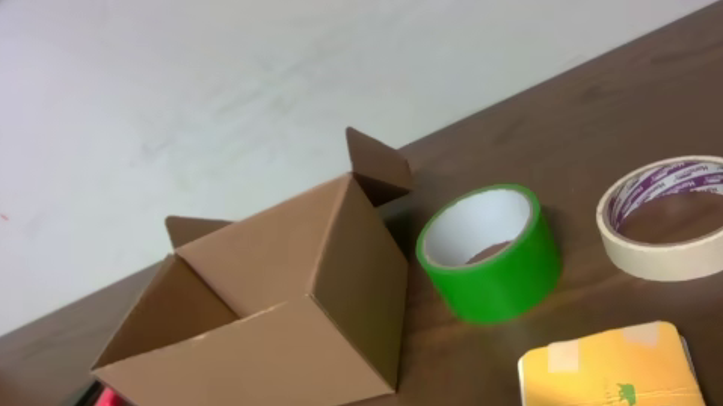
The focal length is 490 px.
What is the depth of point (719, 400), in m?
0.22
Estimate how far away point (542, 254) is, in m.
0.31
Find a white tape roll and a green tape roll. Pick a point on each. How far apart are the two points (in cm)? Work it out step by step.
White tape roll: at (679, 251), depth ≈ 26.8 cm
Green tape roll: at (494, 286), depth ≈ 30.5 cm
Difference across the image ≈ 9.8 cm
Depth difference = 30.5 - 26.8 = 3.7 cm
Distance = √(difference across the image² + depth difference²) = √(9.8² + 3.7²) = 10.5 cm
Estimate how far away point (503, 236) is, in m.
0.38
